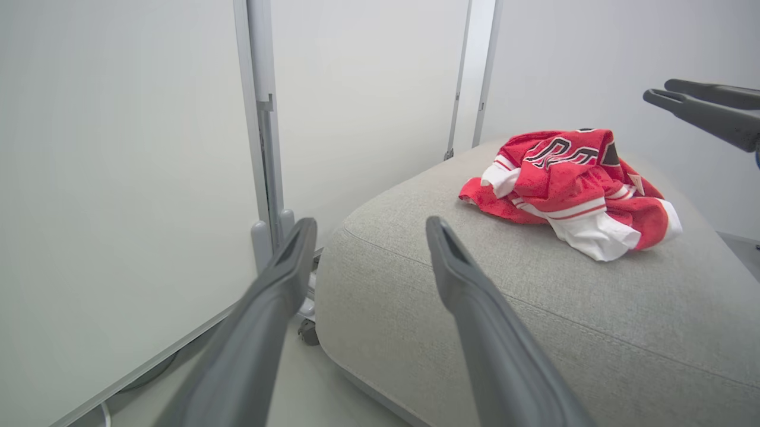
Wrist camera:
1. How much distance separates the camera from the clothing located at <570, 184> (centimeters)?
31.9 cm
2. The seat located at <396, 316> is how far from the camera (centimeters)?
35.9 cm
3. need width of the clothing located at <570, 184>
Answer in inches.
5.4 in
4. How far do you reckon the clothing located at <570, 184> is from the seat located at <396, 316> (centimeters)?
25.4 cm
